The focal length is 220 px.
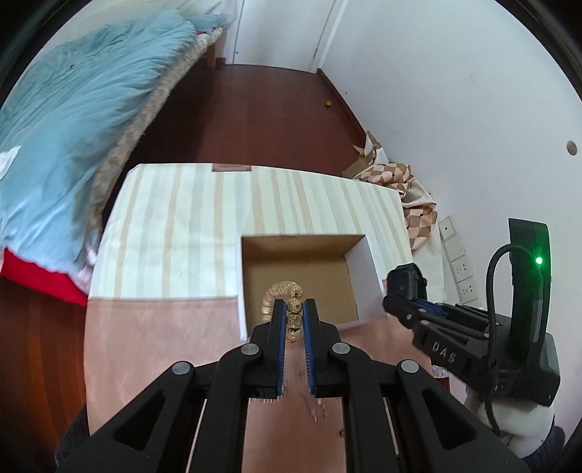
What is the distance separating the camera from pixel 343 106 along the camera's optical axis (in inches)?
57.86

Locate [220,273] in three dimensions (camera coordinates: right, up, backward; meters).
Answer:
(-0.102, -0.038, -0.304)

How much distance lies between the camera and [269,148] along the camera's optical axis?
3.612ft

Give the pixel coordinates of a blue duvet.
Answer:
(61, 120)

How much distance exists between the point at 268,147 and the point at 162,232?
94.6cm

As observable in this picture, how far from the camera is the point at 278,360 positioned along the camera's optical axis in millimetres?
73

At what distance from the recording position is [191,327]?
0.856ft

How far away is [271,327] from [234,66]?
2388 millimetres

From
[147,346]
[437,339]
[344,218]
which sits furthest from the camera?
[344,218]

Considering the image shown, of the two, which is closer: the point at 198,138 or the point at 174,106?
the point at 198,138

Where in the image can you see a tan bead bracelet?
(293,307)

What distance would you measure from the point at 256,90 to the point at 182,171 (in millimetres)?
1472

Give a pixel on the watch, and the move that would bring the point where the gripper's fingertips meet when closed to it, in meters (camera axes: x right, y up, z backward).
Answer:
[406, 282], offset (0.110, 0.001, -0.063)

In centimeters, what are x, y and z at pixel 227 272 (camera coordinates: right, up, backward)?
(-9.2, -3.6, -30.8)

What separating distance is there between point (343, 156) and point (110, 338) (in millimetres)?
1335

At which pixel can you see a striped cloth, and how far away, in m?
[174, 226], 0.317 m

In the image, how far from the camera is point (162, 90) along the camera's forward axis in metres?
0.51

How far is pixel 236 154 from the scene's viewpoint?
1.03 meters

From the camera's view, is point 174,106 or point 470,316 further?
point 174,106

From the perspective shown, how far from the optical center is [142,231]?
298mm

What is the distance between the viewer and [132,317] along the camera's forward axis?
9.49 inches

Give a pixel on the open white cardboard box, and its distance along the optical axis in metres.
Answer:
(358, 254), 0.322 metres
